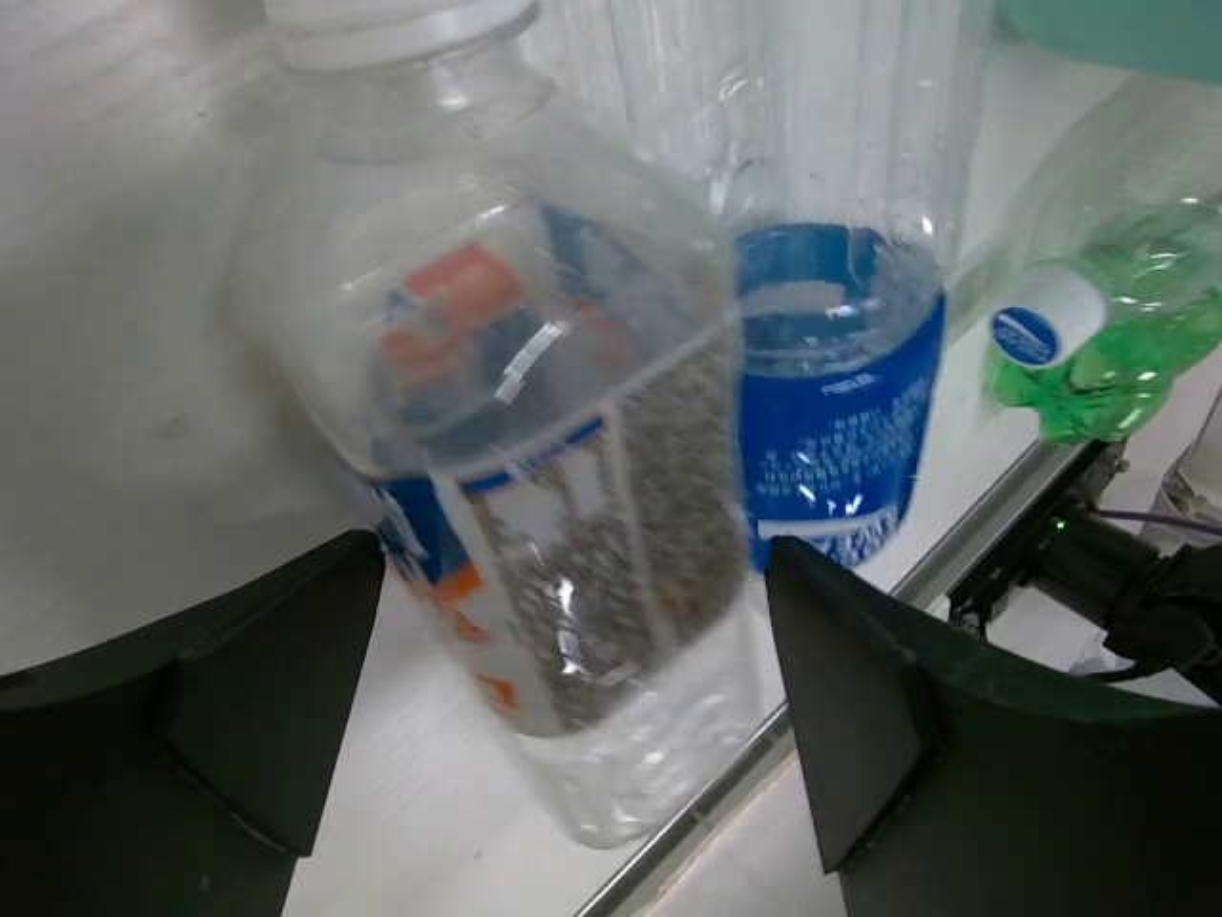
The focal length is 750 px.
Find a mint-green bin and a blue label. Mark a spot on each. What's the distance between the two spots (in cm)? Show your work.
Mint-green bin: pixel (1156, 37), depth ≈ 17.8 cm
Blue label: pixel (1024, 335), depth ≈ 25.8 cm
Offset in the image plane ≈ 5.9 cm
Depth offset = 25.8 − 17.8 = 8.0 cm
Distance = √(offset in the image plane² + depth offset²) = √(5.9² + 8.0²) = 9.9 cm
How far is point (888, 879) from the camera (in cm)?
8.8
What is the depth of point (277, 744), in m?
0.106
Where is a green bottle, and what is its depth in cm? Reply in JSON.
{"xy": [1096, 325], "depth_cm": 25.5}
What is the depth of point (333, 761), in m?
0.128
